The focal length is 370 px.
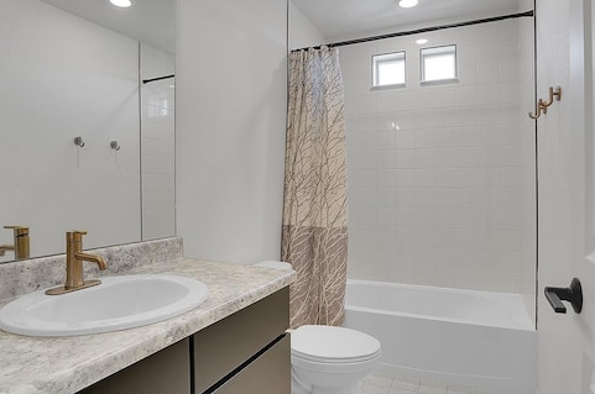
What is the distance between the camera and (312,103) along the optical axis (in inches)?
96.2

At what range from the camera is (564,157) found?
1.39 meters

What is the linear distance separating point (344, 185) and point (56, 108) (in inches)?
64.8

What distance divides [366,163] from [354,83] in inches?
28.2

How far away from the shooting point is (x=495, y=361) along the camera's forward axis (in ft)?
6.84

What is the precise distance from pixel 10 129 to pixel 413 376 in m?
2.33

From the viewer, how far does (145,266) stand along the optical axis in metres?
1.42

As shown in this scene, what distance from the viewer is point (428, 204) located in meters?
2.95

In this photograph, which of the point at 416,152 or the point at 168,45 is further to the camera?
the point at 416,152

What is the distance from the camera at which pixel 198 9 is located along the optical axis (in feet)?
5.72

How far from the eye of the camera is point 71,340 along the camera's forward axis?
0.71m

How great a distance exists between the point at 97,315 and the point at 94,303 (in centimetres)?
4

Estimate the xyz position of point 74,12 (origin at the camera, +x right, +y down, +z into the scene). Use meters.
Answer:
(-0.73, -0.61, 1.24)

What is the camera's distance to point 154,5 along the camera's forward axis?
1.51 metres

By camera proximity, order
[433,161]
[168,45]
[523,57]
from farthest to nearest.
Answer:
[433,161] > [523,57] > [168,45]

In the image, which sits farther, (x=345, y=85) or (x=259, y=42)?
(x=345, y=85)

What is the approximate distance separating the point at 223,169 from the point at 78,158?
77cm

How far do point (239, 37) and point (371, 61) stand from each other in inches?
58.0

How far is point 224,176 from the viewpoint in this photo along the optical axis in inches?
76.8

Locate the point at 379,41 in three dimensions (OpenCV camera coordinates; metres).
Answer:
(0.70, -1.32, 3.06)

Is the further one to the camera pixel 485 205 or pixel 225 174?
pixel 485 205

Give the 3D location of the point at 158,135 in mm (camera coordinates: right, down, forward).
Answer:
(-568, -256, 1539)

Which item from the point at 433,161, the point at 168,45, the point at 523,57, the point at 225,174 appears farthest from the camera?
the point at 433,161
